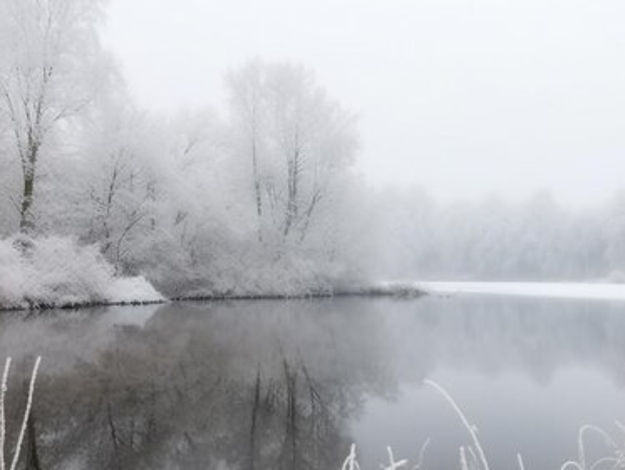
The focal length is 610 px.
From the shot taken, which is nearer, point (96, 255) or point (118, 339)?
point (118, 339)

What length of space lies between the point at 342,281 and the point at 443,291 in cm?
871

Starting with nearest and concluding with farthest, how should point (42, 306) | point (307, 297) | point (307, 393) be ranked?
point (307, 393), point (42, 306), point (307, 297)

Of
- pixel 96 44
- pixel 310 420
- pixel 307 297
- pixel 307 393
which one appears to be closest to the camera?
pixel 310 420

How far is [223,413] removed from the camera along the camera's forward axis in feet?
22.4

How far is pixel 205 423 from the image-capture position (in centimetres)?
642

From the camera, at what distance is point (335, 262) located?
1323 inches

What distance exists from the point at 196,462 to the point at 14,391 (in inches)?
117

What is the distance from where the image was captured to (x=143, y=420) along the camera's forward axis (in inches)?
255

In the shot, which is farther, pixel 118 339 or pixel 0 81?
pixel 0 81

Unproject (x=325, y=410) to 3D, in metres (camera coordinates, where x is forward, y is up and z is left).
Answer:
(7.09, -2.05, -0.16)

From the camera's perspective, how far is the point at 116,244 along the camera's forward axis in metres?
25.9

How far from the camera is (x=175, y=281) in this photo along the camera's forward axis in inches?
1126

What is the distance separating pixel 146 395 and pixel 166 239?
20243 mm

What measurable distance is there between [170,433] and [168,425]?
27 centimetres

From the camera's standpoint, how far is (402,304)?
2648cm

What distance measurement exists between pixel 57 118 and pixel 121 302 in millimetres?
7061

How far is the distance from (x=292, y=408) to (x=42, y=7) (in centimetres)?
2131

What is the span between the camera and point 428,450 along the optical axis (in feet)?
18.2

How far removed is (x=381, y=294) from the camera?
3467 cm

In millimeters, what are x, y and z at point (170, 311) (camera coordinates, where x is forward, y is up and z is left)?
(20111, -2496, 4600)

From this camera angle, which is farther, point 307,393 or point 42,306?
point 42,306

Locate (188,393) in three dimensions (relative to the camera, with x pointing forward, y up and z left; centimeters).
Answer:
(774, -200, 155)
